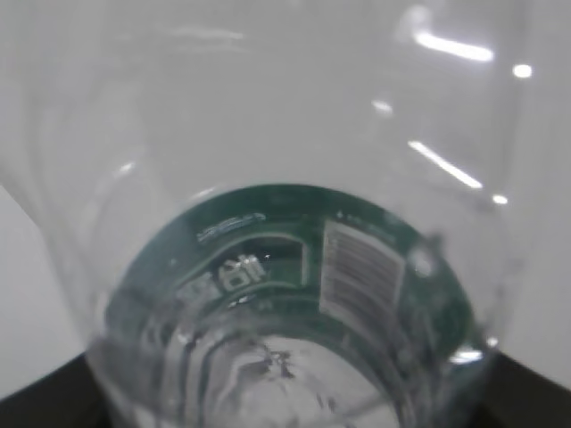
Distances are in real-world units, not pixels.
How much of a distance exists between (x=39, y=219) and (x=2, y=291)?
3.46 inches

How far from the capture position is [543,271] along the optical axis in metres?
0.402

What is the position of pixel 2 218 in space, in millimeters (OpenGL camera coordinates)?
(-247, -17, -382)

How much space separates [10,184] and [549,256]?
0.508m

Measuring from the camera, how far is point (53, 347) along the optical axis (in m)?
0.345

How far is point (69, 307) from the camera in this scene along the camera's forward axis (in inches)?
14.99

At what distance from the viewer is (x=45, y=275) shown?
384mm

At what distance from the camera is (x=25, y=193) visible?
0.422m

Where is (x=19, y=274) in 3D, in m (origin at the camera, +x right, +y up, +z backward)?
(-0.219, -0.062, -0.361)

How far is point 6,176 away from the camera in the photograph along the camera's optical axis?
0.426m

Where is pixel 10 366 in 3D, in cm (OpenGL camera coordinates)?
(-19.1, -11.6, -30.3)

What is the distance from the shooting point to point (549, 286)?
40.4 centimetres

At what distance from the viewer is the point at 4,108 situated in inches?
16.32

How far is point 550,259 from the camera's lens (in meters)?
0.401
